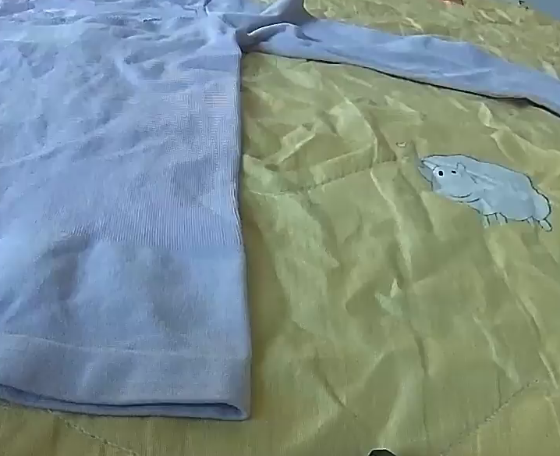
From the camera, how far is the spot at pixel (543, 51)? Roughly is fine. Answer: Approximately 59 centimetres.
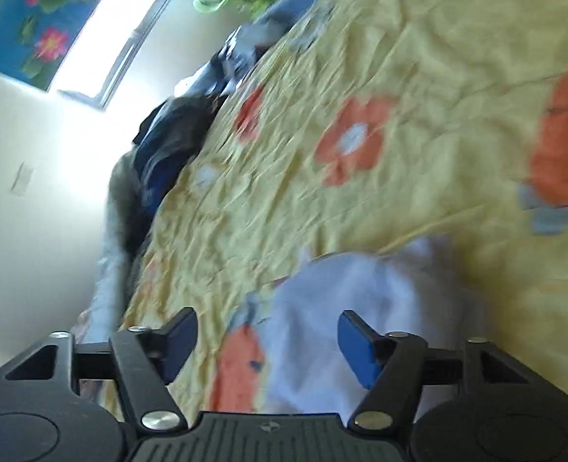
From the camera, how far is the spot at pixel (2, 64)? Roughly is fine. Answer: Approximately 155 centimetres.
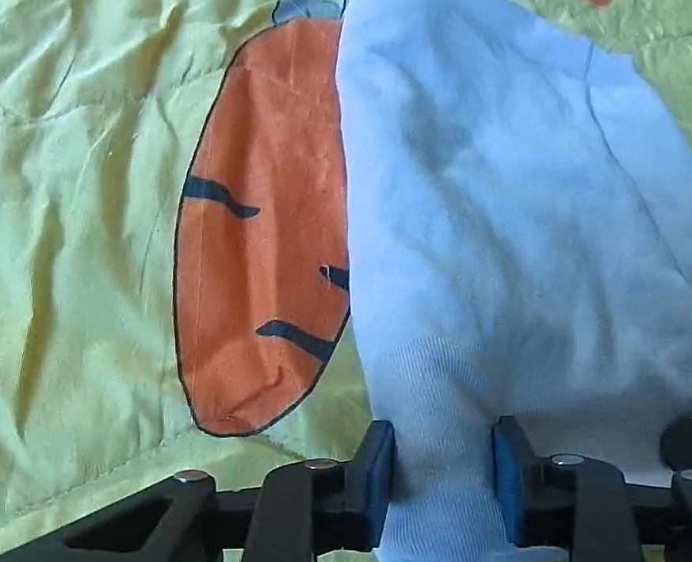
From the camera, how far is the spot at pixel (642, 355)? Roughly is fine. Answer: Approximately 17 centimetres.
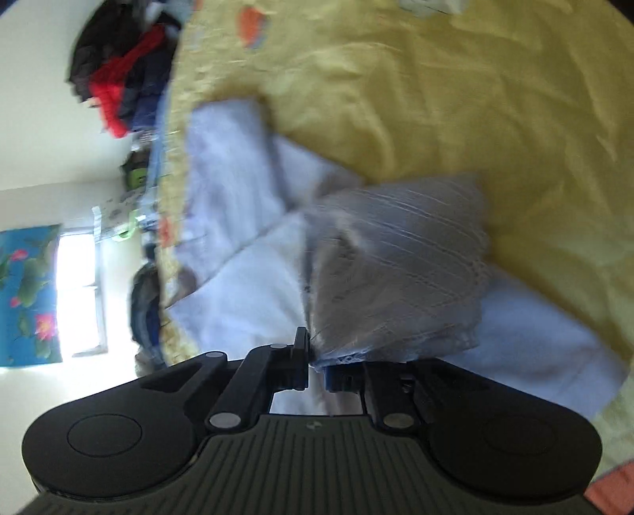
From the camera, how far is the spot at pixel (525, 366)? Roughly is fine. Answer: Approximately 7 centimetres.
